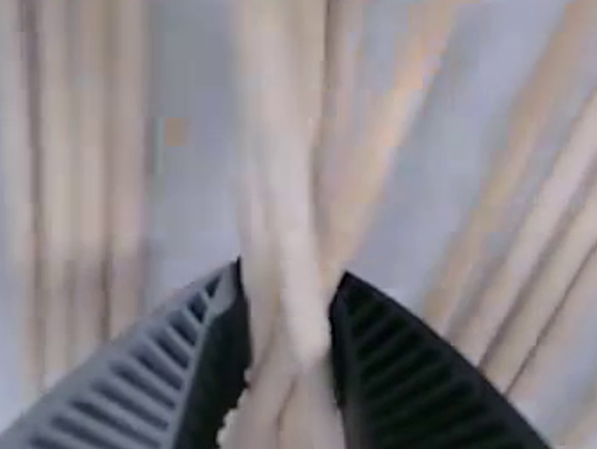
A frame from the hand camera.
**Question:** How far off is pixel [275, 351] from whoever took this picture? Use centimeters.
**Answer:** 13cm.

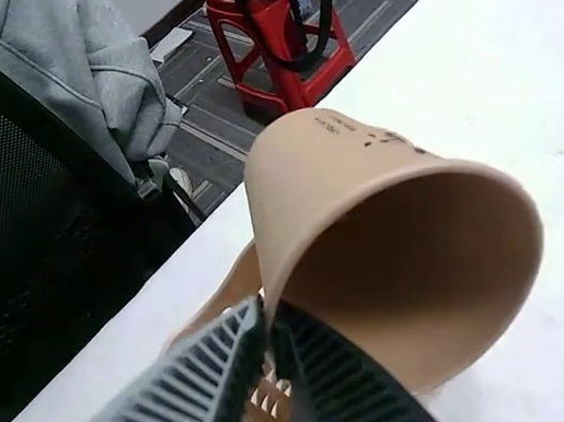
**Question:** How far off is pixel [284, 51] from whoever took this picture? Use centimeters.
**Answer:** 141cm.

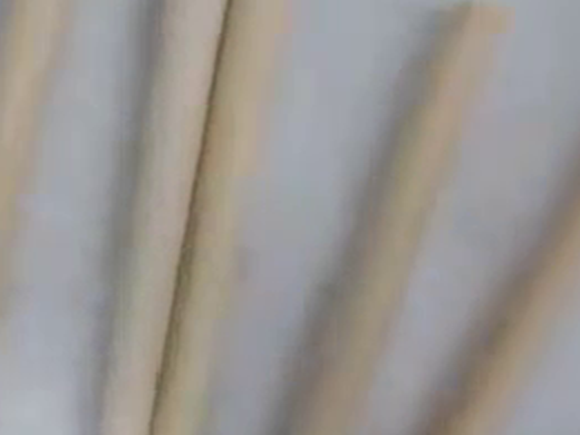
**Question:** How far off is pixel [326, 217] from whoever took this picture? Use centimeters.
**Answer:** 11cm.

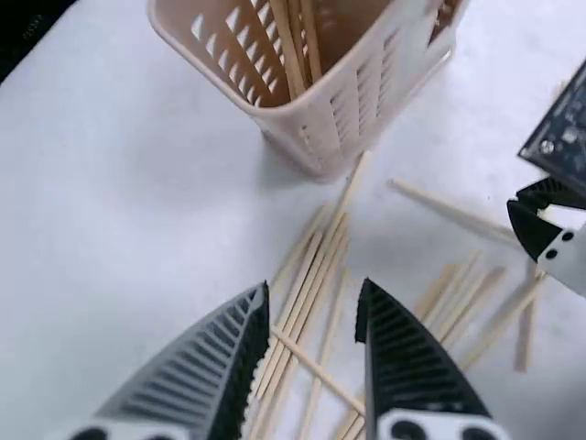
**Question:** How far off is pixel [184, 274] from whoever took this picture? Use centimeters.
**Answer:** 31cm.

